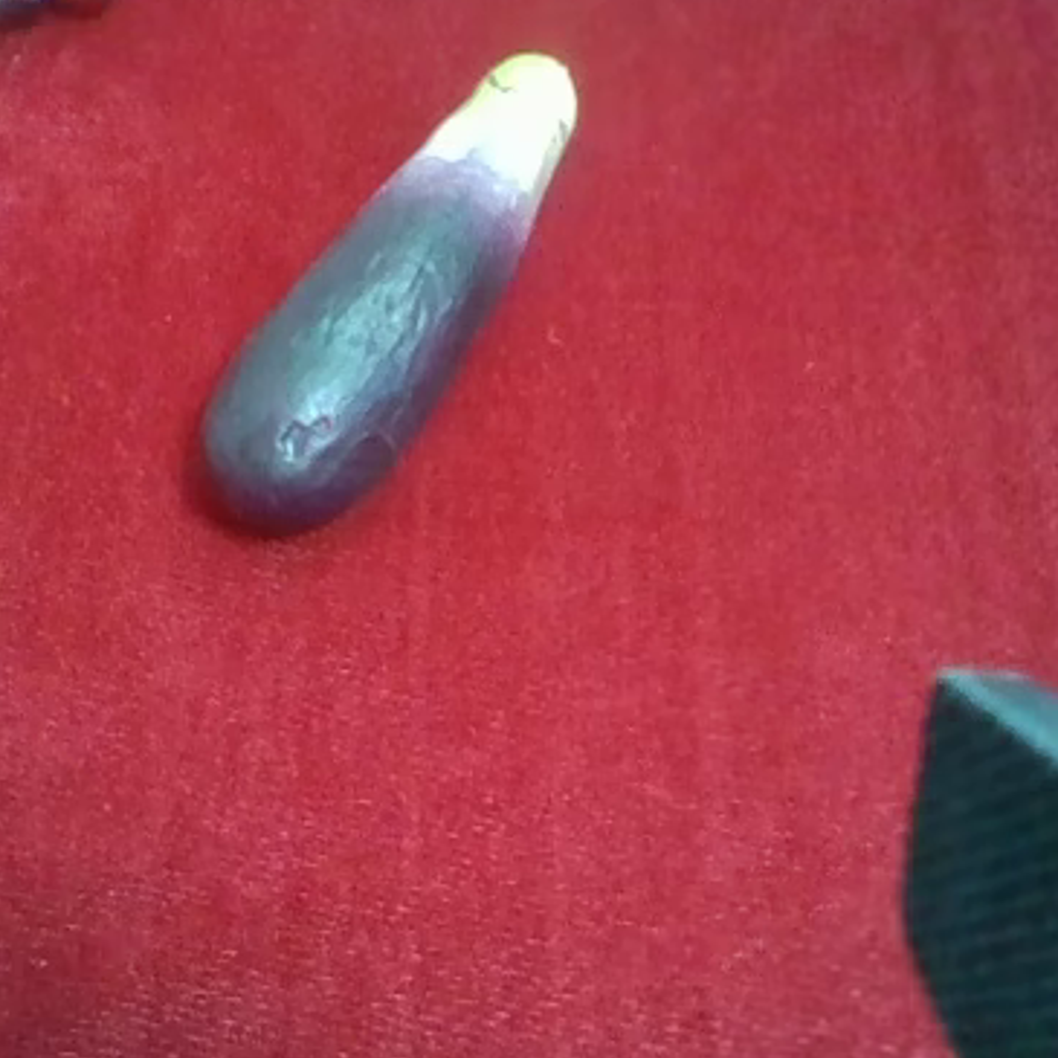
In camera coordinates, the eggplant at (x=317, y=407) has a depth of 39.0 centimetres.
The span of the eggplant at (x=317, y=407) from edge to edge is 4.0 centimetres.
